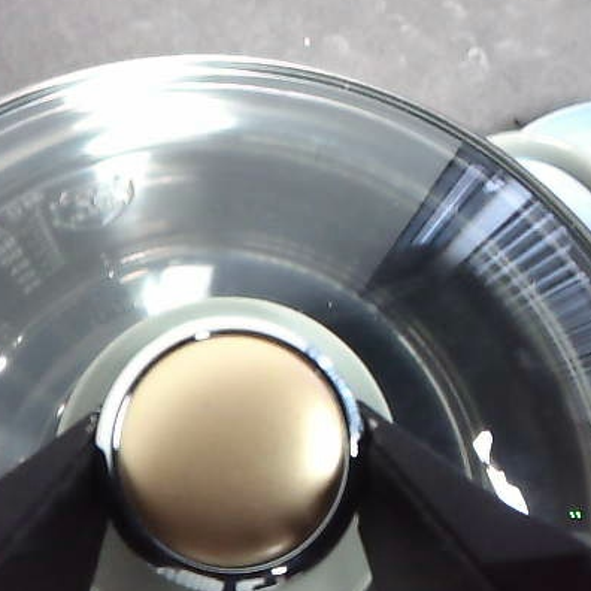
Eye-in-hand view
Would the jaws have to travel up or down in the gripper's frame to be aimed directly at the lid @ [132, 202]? It's up.
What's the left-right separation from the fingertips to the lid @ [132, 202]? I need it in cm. 2.8 cm left, approximately.
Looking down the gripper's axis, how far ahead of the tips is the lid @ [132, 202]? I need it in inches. 2.9 in from the fingertips.
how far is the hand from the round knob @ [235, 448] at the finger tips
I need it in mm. It's 30 mm.
